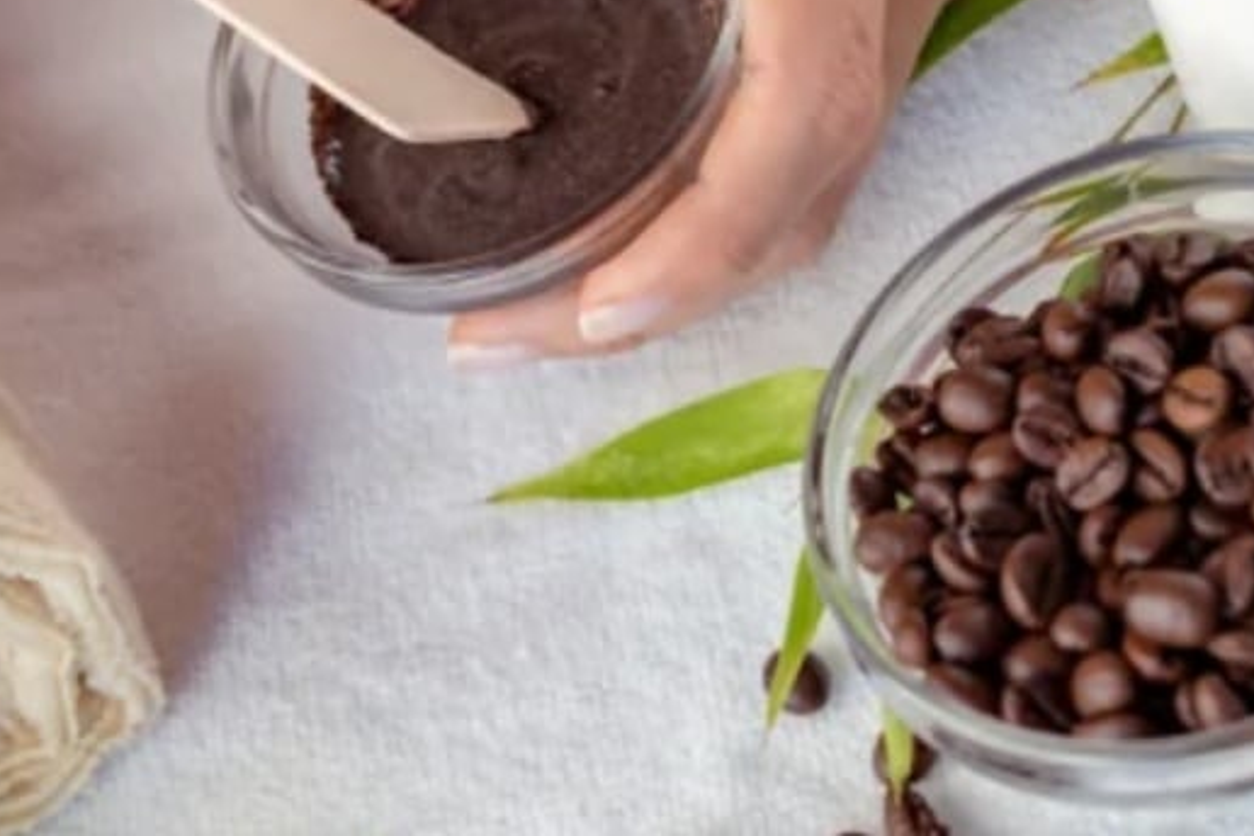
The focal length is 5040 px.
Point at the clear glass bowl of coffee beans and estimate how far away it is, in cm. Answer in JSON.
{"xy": [1179, 467], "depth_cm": 63.3}
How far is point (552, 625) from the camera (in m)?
0.690
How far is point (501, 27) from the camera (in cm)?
72.0
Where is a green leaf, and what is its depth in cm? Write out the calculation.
Location: (688, 445)
Opposite edges: (492, 499), (820, 394)
Size in pixels = √((820 − 492)² + (499 − 394)²) = 344 px
True size ≈ 4.7 cm
Distance = focal length × true size ÷ size in pixels = 5040 × 4.7 ÷ 344 = 68.9 cm
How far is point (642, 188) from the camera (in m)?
0.692
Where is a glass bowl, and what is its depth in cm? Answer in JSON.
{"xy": [1026, 273], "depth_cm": 68.5}
